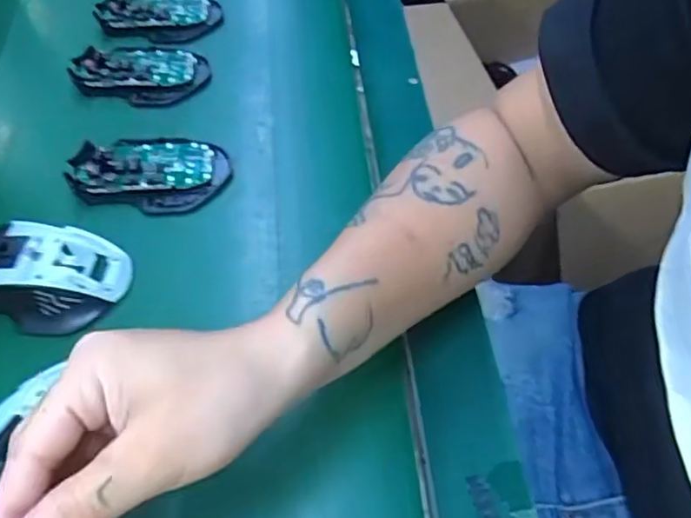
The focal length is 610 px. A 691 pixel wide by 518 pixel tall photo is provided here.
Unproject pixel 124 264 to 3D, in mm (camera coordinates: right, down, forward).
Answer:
(-146, 4, 394)

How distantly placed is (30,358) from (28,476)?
0.21 m

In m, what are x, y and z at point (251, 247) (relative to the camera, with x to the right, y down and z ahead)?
(-0.064, -0.008, 0.411)

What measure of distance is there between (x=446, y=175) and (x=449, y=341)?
0.363ft

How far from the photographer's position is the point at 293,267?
40.0 centimetres

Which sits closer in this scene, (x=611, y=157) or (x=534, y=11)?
(x=611, y=157)

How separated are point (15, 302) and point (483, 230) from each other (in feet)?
0.93

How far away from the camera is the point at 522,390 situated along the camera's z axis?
483mm

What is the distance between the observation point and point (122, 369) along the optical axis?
23.0 cm

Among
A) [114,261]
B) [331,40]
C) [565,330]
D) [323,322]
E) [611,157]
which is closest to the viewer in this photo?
[323,322]

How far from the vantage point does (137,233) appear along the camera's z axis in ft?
1.36

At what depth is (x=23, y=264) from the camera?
14.24 inches

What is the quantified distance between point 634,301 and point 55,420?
17.72 inches

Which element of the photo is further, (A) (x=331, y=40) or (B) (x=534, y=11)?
(B) (x=534, y=11)

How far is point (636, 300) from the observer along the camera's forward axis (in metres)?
0.51

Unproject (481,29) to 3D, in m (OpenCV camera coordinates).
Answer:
(0.194, -0.328, 0.880)

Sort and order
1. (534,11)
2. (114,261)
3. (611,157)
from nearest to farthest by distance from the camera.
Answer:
(611,157)
(114,261)
(534,11)

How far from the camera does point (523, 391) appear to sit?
18.99 inches

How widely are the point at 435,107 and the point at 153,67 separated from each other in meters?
0.52

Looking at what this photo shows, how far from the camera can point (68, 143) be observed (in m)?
0.47

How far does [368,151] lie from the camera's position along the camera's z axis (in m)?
0.48

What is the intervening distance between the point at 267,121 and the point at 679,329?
12.86 inches

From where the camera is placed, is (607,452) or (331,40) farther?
(331,40)
